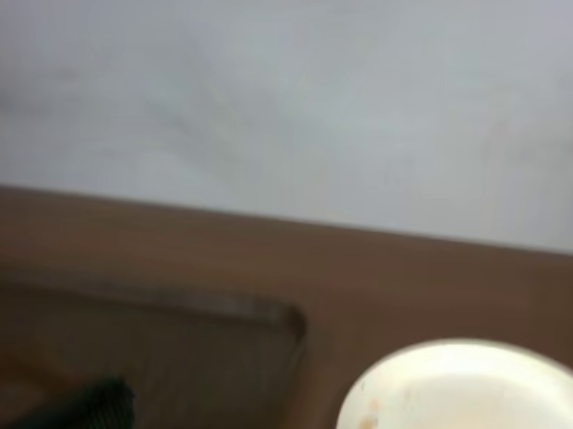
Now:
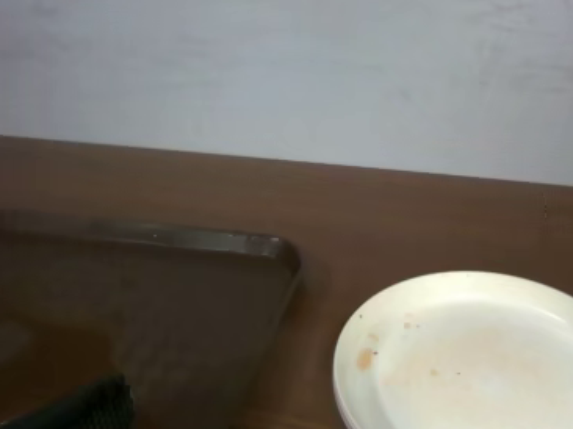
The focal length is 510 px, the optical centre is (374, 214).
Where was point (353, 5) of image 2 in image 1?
[362, 80]
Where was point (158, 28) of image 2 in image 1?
[179, 95]
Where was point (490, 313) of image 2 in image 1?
[489, 385]
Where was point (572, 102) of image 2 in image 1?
[569, 175]
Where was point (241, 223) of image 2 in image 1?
[249, 284]
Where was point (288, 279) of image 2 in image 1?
[293, 344]
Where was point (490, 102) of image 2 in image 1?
[491, 173]
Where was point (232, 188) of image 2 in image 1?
[241, 249]
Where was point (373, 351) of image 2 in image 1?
[373, 422]
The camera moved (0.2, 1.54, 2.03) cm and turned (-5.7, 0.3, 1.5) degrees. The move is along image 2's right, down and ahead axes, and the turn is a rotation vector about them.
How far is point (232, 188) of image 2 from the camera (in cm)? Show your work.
Match in image 1: (241, 249)
Lens distortion: small
With the camera's turn undone = (241, 249) rotated by (5.7, -0.3, -1.5) degrees = (239, 202)
Parallax in y = 202 - 188 = 14 px
Pixels from centre = 202 - 214 = -12 px
Depth = (focal length * move down - pixels from centre * move ahead) / parallax = (510 * 1.54 - (-12) * 2.03) / 14 = (785.4 - (-24.36)) / 14 = 809.76 / 14 = 57.8 cm
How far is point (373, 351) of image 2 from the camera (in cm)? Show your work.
Match in image 1: (373, 422)
Lens distortion: small
With the camera's turn undone = (373, 422) rotated by (5.7, -0.3, -1.5) degrees = (375, 365)
Parallax in y = 365 - 351 = 14 px
Pixels from centre = 365 - 214 = 151 px
Depth = (focal length * move down - pixels from centre * move ahead) / parallax = (510 * 1.54 - 151 * 2.03) / 14 = (785.4 - 306.53) / 14 = 478.87 / 14 = 34.2 cm
